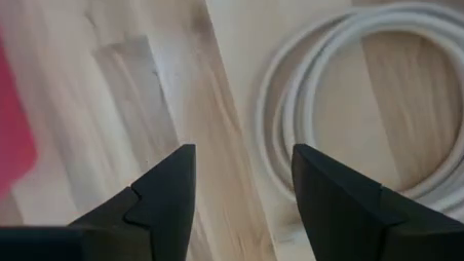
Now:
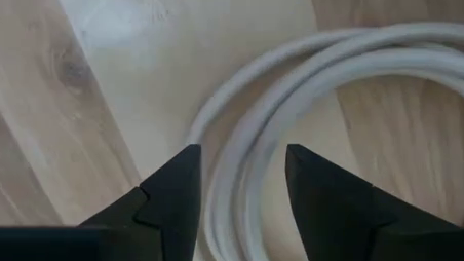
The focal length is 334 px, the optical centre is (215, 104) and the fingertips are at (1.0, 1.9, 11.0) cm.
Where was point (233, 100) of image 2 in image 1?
[295, 49]
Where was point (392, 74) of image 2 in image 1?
[399, 33]
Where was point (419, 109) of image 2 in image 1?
[417, 58]
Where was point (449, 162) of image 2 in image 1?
[438, 99]
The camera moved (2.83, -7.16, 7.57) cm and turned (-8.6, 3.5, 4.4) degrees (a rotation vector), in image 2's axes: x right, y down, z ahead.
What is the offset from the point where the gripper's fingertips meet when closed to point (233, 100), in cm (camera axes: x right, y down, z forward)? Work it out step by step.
Match in image 1: (295, 49)
Lens distortion: small
Corrected for the turn = (295, 49) rotated by (8.6, -3.5, -4.4) degrees = (270, -9)
Disparity in y = -9 − 100 = -109 px
Pixels from centre = -9 − 104 = -113 px
Depth = (focal length × move down − pixels from centre × move ahead) ÷ disparity = (334 × (-7.16) − (-113) × 7.57) ÷ (-109) = (-2391.44 − (-855.41)) ÷ (-109) = -1536.03 ÷ (-109) = 14.1 cm
Right of the camera = (x − centre x) × depth ÷ focal length = (233 − 215) × 14.1 ÷ 334 = 0.8 cm
Down from the camera = (y − centre y) × depth ÷ focal length = (100 − 104) × 14.1 ÷ 334 = -0.2 cm
Offset = (right, down, depth) − fingertips = (0.8, -0.2, 14.1) − (1.0, 1.9, 11.0) = (-0.2, -2.1, 3.1) cm
Between the fingers? no
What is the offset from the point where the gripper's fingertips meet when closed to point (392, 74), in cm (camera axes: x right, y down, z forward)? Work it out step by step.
Match in image 1: (399, 33)
Lens distortion: small
Corrected for the turn = (399, 33) rotated by (8.6, -3.5, -4.4) degrees = (373, -32)
Disparity in y = -32 − 74 = -106 px
Pixels from centre = -32 − 104 = -136 px
Depth = (focal length × move down − pixels from centre × move ahead) ÷ disparity = (334 × (-7.16) − (-136) × 7.57) ÷ (-106) = (-2391.44 − (-1029.52)) ÷ (-106) = -1361.92 ÷ (-106) = 12.8 cm
Right of the camera = (x − centre x) × depth ÷ focal length = (392 − 215) × 12.8 ÷ 334 = 6.8 cm
Down from the camera = (y − centre y) × depth ÷ focal length = (74 − 104) × 12.8 ÷ 334 = -1.1 cm
Offset = (right, down, depth) − fingertips = (6.8, -1.1, 12.8) − (1.0, 1.9, 11.0) = (5.8, -3.0, 1.8) cm
Between the fingers? no
